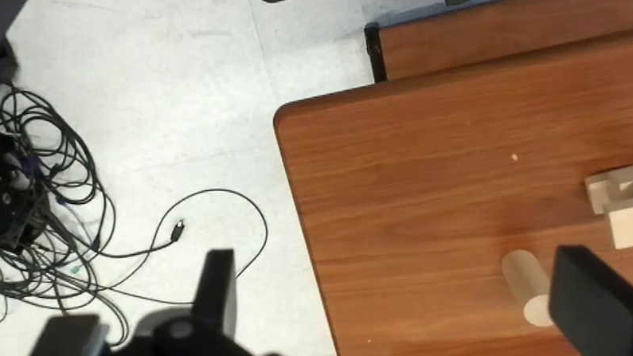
### Pixel x=528, y=270 vs pixel x=166, y=154: is the first one nearer the camera?
yep

### please estimate depth for the cylinder @ x=525, y=283
(Unit: centimeters) No need to be exact. Tell me briefly.
I'd estimate 48 centimetres.

### how much further back is pixel x=283, y=72 compared to pixel x=357, y=129
(Unit: centimeters) No need to be exact. Tell me briefly.
Around 81 centimetres, I think.

### depth of pixel x=617, y=333
(Unit: centimeters) No need to be exact. Tell me briefly.
I'd estimate 13 centimetres.

### What is the depth value of pixel x=29, y=127? (Unit: centimeters) No need to be exact. Tell me briefly.
Roughly 149 centimetres.

### How far from the camera would you say pixel x=41, y=282 is? (Unit: centimeters) No need to be exact. Tell me briefly.
It's about 170 centimetres away.

### Please estimate how far pixel x=283, y=72 lies from the cylinder @ x=525, y=283. (Unit: centimeters) No need to be exact. Tell me briefly.
Looks like 93 centimetres.

### Measure how far pixel x=166, y=154 and pixel x=29, y=127 are from each other. (Unit: centimeters) No need to be exact. Tell me briefly.
Somewhere around 37 centimetres.

